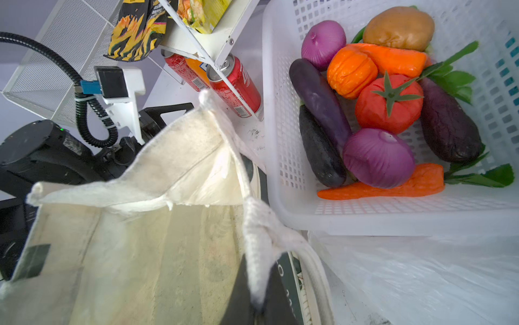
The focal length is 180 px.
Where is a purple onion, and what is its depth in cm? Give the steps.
Position in the image: (377, 155)
Edge pixels: (368, 184), (389, 133)
Size in pixels = sqrt((389 - 368)^2 + (184 - 133)^2) = 55 px
True size ≈ 5.9 cm
Distance = focal length * true size / size in pixels = 180 * 5.9 / 55 = 19.3 cm
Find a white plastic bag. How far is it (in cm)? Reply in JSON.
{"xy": [426, 280], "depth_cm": 17.6}
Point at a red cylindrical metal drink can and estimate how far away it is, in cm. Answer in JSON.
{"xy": [175, 60], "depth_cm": 37.0}
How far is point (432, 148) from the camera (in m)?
0.226
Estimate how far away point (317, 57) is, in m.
0.302
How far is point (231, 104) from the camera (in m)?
0.336
